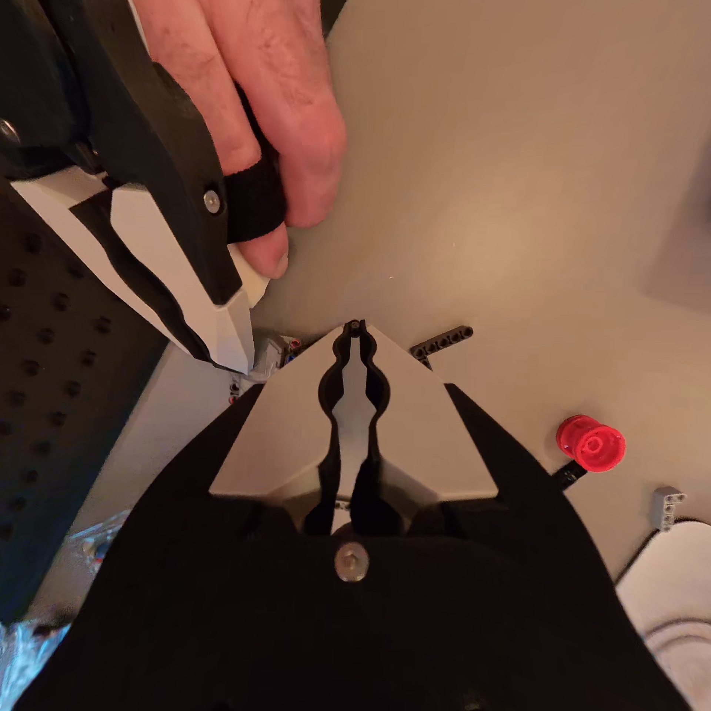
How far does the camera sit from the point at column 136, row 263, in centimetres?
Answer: Roughly 12.0 centimetres.
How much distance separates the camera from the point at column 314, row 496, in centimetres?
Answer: That's 7.1 centimetres.
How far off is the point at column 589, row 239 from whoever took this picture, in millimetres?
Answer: It's about 182 millimetres away.
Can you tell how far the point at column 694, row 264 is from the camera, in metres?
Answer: Around 0.186 metres.
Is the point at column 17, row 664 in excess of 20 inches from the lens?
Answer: No
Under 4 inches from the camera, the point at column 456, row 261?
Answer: No
